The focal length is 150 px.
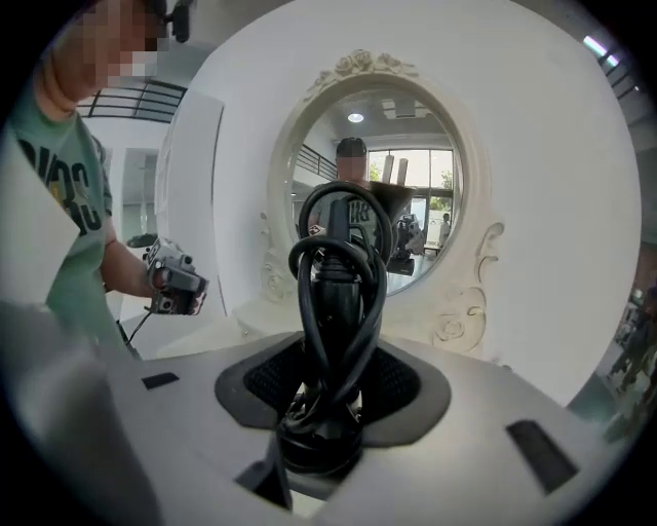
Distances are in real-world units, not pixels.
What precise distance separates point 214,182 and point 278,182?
0.606 metres

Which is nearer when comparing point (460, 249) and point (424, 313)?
point (460, 249)

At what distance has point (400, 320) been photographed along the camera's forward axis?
33.2 cm

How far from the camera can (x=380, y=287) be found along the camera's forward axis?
0.093 meters

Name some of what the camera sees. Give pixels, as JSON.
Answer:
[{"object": "black cord", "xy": [309, 258]}]

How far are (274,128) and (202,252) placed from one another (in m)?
0.735

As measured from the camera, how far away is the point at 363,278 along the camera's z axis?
0.303 ft

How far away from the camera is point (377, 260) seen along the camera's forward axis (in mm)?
99

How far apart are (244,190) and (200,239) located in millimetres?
448

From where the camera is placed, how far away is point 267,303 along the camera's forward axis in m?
0.534

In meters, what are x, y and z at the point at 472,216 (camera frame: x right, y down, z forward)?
(0.255, -0.076, 0.217)

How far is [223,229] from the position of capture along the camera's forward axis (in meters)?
0.706

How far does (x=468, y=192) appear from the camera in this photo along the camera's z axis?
214mm

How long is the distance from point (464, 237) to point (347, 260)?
276 millimetres

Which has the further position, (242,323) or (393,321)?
(242,323)

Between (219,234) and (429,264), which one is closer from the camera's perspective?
(429,264)

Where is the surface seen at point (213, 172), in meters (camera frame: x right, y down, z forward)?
(-0.679, -0.494, 0.692)

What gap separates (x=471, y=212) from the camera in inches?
8.54
